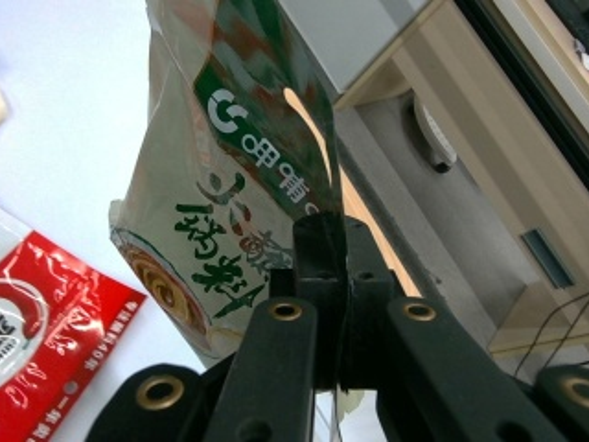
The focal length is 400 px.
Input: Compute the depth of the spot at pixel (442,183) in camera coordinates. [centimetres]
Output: 190.1
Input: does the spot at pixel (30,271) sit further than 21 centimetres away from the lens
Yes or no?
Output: Yes.
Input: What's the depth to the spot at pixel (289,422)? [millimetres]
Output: 48
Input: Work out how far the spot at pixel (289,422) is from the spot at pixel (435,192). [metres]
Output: 1.900
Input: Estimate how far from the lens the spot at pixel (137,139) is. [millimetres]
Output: 386
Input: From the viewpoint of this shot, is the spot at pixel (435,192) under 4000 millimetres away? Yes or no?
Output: Yes.
